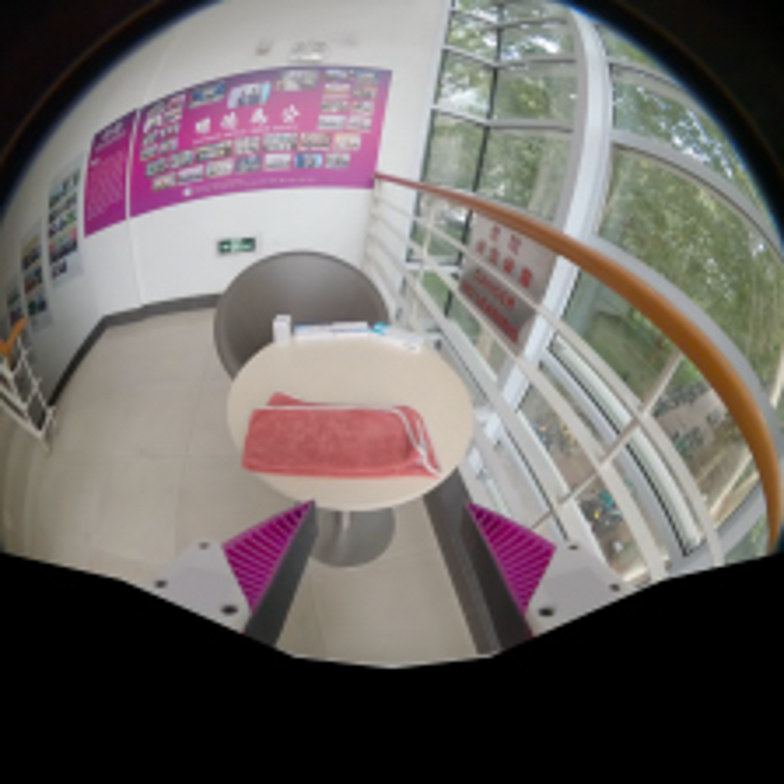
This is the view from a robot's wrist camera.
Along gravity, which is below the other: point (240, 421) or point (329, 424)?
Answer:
point (240, 421)
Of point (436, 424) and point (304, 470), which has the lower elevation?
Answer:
point (436, 424)
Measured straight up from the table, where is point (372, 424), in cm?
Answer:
~2.7cm
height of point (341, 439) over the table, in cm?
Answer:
~2.8cm
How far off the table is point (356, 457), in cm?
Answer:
~3.1cm
